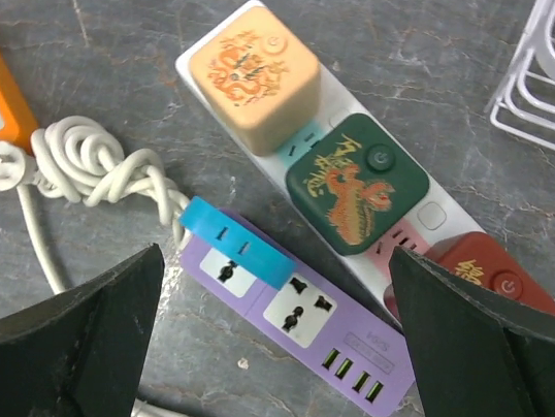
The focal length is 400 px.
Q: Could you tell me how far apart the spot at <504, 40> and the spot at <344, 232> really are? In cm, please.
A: 22.0 cm.
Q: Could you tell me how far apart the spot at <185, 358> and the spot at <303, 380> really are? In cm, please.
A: 8.2 cm.
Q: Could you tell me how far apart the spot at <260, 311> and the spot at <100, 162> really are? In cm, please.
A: 14.1 cm.
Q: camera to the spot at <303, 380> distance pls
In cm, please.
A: 26.9 cm.
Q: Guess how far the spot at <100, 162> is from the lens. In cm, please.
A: 26.3 cm.
